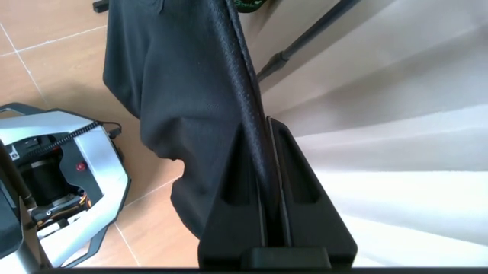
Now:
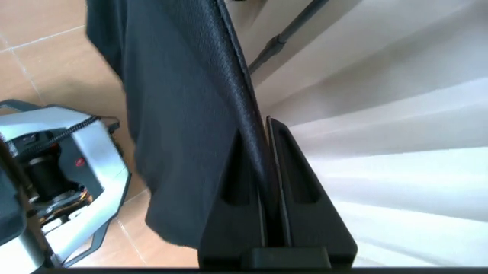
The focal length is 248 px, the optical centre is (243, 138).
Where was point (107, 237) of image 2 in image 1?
[105, 241]
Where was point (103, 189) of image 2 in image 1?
[102, 195]
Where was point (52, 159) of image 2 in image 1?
[54, 162]
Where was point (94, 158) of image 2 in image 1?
[95, 163]
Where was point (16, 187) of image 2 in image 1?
[15, 201]
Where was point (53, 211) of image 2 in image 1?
[52, 214]
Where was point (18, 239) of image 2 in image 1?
[15, 254]
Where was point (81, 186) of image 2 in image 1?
[80, 190]
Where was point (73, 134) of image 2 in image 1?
[76, 138]
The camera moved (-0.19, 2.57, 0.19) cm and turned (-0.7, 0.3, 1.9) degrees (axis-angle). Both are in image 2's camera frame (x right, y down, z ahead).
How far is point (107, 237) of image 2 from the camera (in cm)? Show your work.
Match in image 1: (105, 241)
Lens distortion: small
With the camera's turn undone = (105, 241) rotated by (0.7, -0.3, -1.9) degrees = (107, 242)
Shift in y = 242 − 237 = 5 px, too small to triangulate
Estimated depth ≈ 107.2 cm
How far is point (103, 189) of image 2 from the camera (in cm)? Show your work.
Match in image 1: (102, 195)
Lens distortion: small
With the camera's turn undone = (102, 195) rotated by (0.7, -0.3, -1.9) degrees = (103, 197)
Shift in y = 197 − 189 = 8 px, too small to triangulate
Estimated depth ≈ 87.9 cm
